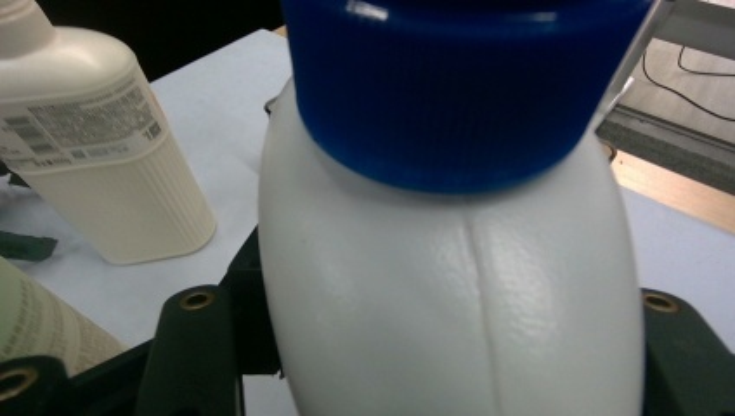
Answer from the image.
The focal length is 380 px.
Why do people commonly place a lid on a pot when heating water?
A lid retains heat, so the water boils sooner.
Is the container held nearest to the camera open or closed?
The container nearest to the camera is closed.
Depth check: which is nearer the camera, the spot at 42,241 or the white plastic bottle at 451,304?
It looks like the white plastic bottle at 451,304 is nearer.
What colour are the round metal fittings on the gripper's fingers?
The round metal fittings are a brassy gold colour.
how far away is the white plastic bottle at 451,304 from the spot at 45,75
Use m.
It's about 0.247m.
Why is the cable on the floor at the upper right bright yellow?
The cable is black, not yellow.
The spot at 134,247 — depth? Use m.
About 0.307m from the camera.
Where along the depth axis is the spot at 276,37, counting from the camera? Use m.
Maybe 0.578m.
